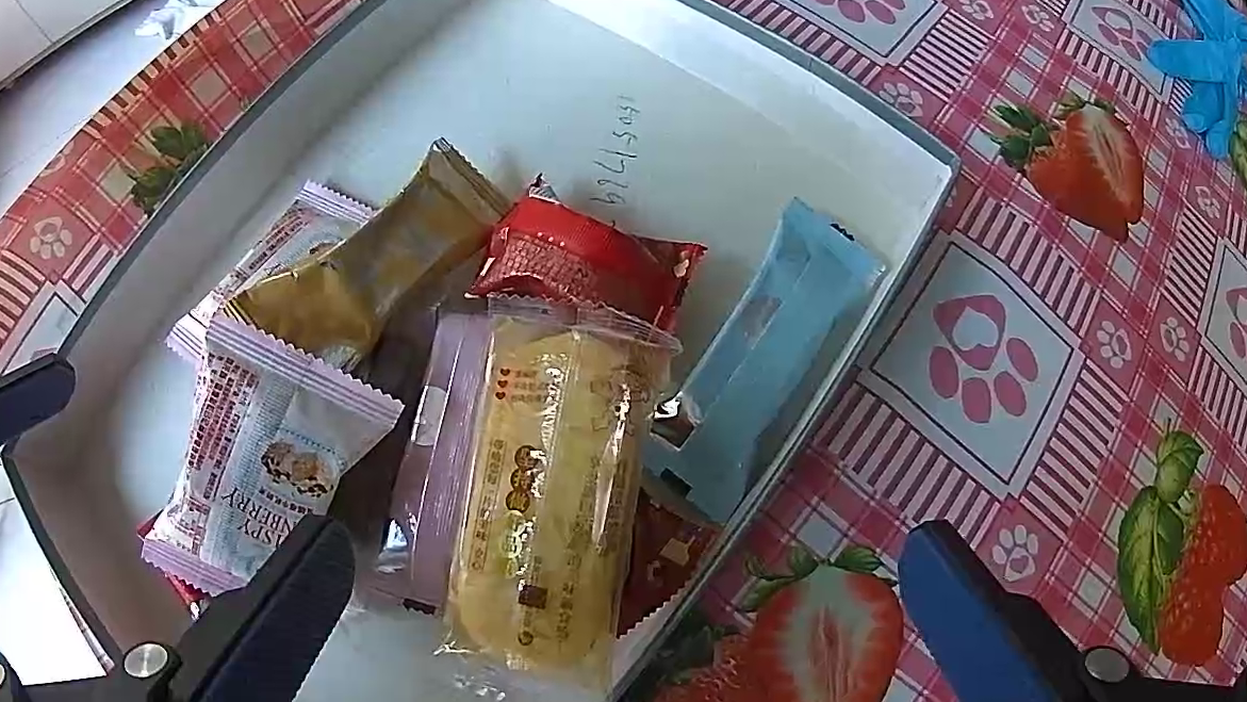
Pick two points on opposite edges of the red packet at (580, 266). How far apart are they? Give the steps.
Physical span ≈ 6.0 cm
Endpoints: (492, 231), (680, 307)
Apparent span = √((680 - 492)² + (307 - 231)²) = 203 px
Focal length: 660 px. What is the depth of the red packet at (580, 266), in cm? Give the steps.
Distance from the camera = focal length × physical span / apparent span = 660 × 6.0 / 203 = 19.5 cm
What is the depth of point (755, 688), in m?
0.169
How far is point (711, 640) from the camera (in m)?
0.174
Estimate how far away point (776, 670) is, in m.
0.171
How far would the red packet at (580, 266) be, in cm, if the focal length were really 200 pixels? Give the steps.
Distance from the camera = focal length × physical span / apparent span = 200 × 6.0 / 203 = 5.9 cm
